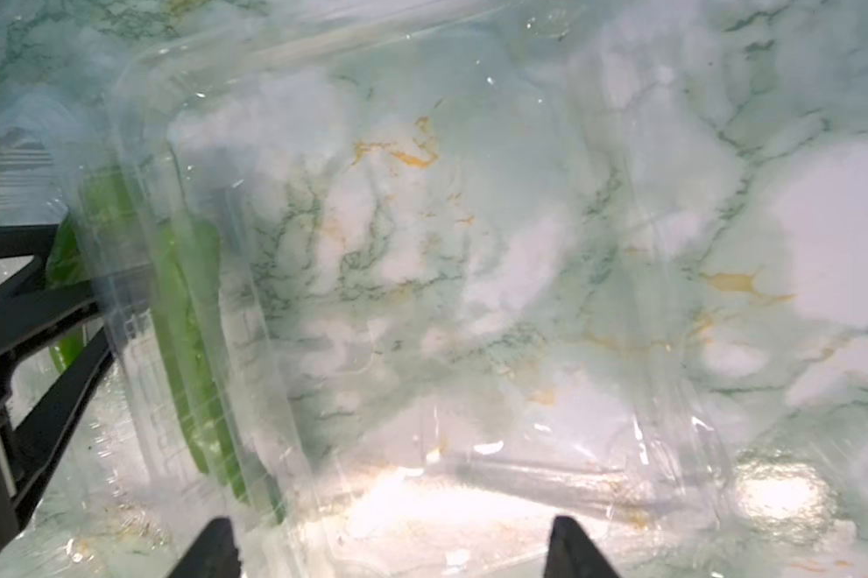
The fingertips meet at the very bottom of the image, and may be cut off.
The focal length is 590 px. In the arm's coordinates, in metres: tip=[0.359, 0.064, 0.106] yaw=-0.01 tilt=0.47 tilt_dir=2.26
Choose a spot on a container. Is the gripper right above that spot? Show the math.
Container: at (398, 356)
Spot straight below the gripper: (465, 361)
Gap right in the image ≈ -0.022 m
Gap up in the image ≈ -0.001 m
Image right, in the arm's axes = (cos(yaw), sin(yaw)) = (cos(-0.01), sin(-0.01)) = (1.000, -0.010)
Image up, in the arm's axes = (-sin(yaw), cos(yaw)) = (0.010, 1.000)
Move = gap right * image right + gap up * image up = -0.022 * (1.000, -0.010) + (-0.001) * (0.010, 1.000) = (-0.022, -0.001) m
New position = tip + move = (0.359, 0.064) + (-0.022, -0.001) = (0.337, 0.063) m
Distance to move = sqrt((-0.022)^2 + (-0.001)^2) = 0.022 m
Lined up (within 0.02 m)? 0.022 >= 0.02, so no
